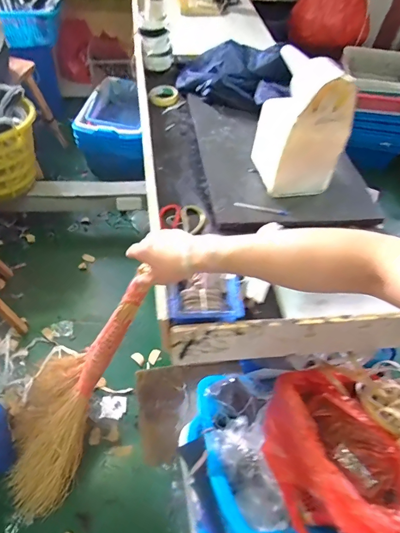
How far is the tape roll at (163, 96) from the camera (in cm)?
115.8
